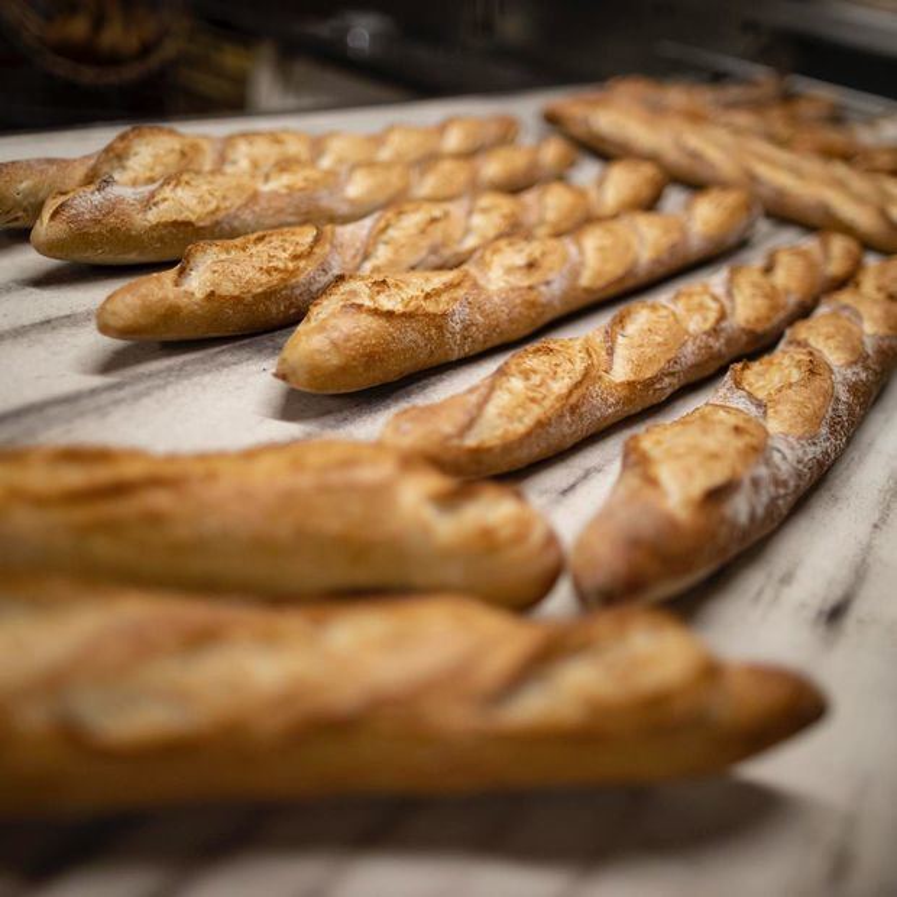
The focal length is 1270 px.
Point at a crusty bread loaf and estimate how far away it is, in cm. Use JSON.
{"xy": [358, 246], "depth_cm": 83.3}
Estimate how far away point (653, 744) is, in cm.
54.3
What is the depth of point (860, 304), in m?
0.89
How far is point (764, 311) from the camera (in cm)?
86.7
